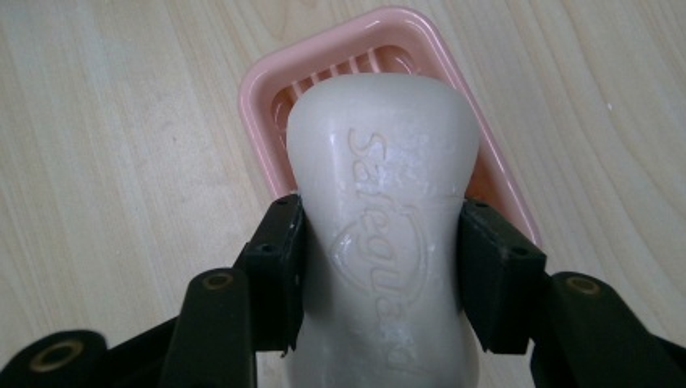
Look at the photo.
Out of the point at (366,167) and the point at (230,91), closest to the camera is the point at (366,167).
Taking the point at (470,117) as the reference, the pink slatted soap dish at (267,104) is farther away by 0.057 meters.
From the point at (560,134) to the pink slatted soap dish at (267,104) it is 0.134 meters.
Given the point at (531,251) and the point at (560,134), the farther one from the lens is the point at (560,134).
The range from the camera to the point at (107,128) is 0.173 meters.
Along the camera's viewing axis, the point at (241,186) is 0.166 meters out.
